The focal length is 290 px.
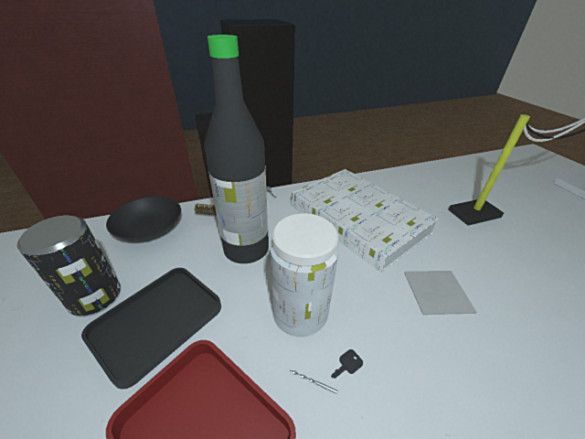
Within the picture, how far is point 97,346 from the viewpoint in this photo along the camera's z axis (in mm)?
344

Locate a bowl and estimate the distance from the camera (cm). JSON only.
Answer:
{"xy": [143, 218], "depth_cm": 53.4}

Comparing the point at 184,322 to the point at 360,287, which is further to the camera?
the point at 360,287

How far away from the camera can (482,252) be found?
19.06 inches

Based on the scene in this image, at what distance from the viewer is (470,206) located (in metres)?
0.564

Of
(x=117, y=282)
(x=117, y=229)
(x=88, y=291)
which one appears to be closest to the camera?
(x=88, y=291)

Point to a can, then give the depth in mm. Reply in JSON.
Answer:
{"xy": [70, 263], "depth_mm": 325}

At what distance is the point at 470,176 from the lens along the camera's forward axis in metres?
0.683

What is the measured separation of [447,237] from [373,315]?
0.231 metres

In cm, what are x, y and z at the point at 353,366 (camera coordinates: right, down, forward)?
(7.0, 16.9, 33.1)

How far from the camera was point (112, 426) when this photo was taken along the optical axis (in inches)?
10.45

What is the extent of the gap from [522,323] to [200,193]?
2063mm

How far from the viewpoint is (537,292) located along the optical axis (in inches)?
16.63

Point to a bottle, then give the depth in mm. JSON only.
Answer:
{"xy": [236, 160], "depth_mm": 343}

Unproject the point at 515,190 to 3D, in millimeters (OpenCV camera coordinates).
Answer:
(495, -64, 639)

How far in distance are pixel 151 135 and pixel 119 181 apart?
32.7 centimetres

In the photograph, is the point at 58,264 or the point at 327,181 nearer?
the point at 58,264

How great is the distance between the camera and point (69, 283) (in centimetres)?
33.5

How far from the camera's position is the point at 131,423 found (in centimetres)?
28.4

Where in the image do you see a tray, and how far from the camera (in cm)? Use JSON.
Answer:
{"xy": [150, 326], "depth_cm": 36.6}

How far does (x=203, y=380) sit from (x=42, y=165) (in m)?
1.640
